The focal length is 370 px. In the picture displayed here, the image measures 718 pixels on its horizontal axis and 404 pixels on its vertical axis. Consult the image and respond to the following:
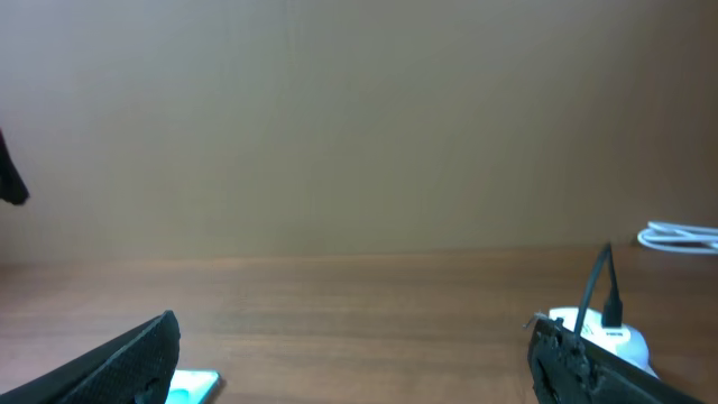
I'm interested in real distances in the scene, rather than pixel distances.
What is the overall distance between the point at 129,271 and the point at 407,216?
0.564 m

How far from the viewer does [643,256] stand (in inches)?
21.23

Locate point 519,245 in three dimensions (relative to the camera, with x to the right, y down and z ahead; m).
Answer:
(0.281, 0.075, 0.620)

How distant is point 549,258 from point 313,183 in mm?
406

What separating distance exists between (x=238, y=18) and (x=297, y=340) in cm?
49.9

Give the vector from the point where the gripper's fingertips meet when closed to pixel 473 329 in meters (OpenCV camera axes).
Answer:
(0.142, 0.118, 0.339)

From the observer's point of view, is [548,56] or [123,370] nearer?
[123,370]

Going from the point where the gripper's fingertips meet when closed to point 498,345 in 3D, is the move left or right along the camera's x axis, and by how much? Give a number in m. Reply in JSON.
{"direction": "right", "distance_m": 0.159}

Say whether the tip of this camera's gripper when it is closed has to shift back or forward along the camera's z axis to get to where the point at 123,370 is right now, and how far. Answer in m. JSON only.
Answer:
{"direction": "back", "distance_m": 0.022}

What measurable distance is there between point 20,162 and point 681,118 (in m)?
1.192

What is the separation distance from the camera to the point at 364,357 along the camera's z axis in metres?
0.411

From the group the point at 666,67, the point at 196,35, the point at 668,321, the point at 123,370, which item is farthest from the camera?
the point at 196,35

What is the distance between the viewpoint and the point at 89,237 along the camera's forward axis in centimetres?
78.5

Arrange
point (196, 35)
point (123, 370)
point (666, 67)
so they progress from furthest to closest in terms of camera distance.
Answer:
1. point (196, 35)
2. point (666, 67)
3. point (123, 370)

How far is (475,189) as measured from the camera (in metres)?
0.603

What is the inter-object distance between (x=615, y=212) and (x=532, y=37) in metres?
0.305

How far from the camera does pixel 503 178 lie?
1.935 ft

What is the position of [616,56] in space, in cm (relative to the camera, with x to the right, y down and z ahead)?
(36.8, -20.4, 50.8)

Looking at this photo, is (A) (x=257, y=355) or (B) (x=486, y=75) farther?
(B) (x=486, y=75)

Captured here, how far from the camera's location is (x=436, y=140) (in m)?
0.589

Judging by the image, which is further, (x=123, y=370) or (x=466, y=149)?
(x=466, y=149)

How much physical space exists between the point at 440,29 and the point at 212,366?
1.799 ft

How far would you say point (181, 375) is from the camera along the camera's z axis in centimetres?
40.8

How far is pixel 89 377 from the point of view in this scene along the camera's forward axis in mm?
63

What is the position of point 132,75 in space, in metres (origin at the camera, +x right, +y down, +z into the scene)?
(-0.398, -0.224, 0.646)

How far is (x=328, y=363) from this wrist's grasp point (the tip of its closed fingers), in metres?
0.350

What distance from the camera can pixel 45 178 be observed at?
755mm
